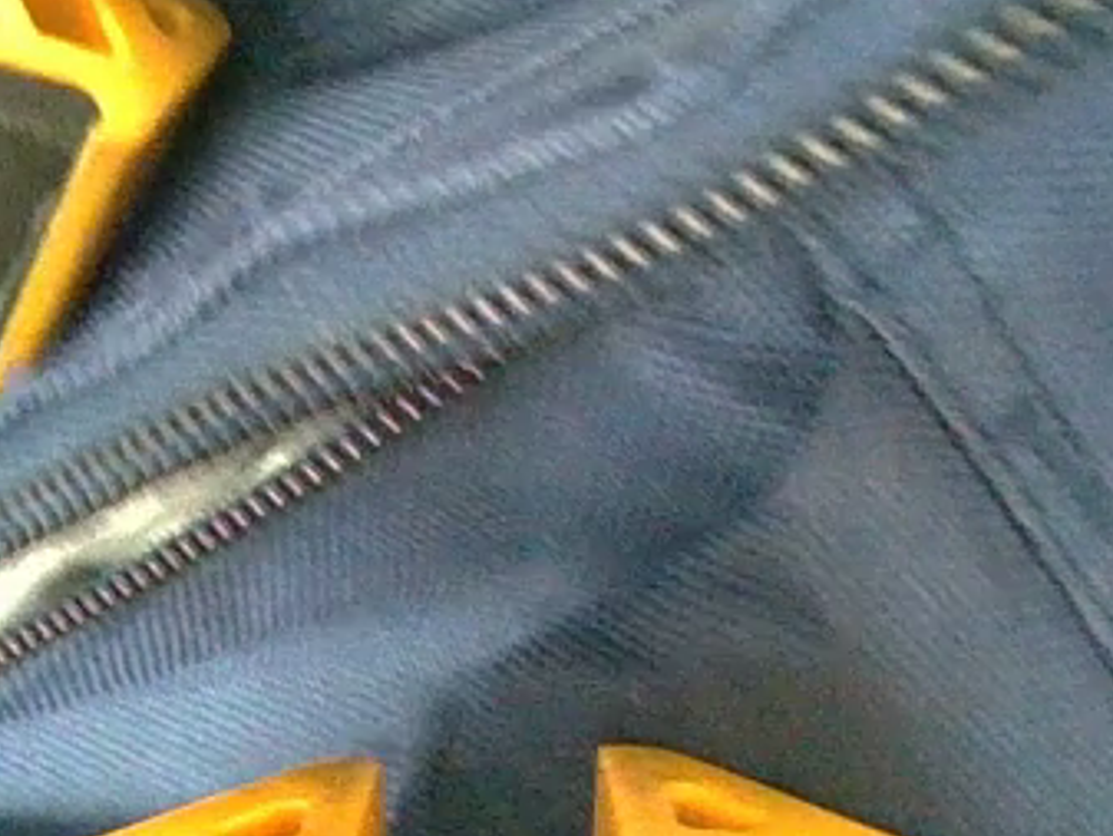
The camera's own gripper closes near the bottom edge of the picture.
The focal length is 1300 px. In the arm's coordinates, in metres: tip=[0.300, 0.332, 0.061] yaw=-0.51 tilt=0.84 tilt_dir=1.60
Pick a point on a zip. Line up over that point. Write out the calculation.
Zip: at (800, 160)
Going straight down, the gripper lands at: (574, 798)
Error right in the image ~ 0.025 m
Error up in the image ~ 0.045 m
Image right, in the arm's axes = (cos(yaw), sin(yaw)) = (cos(-0.51), sin(-0.51)) = (0.873, -0.488)
Image up, in the arm's axes = (-sin(yaw), cos(yaw)) = (0.488, 0.873)
Move = error right * image right + error up * image up = 0.025 * (0.873, -0.488) + 0.045 * (0.488, 0.873) = (0.044, 0.027) m
New position = tip + move = (0.300, 0.332) + (0.044, 0.027) = (0.344, 0.359) m
Length of the move = sqrt(0.044**2 + 0.027**2) = 0.052 m
Already lined up (within 0.02 m)? 0.052 >= 0.02, so no
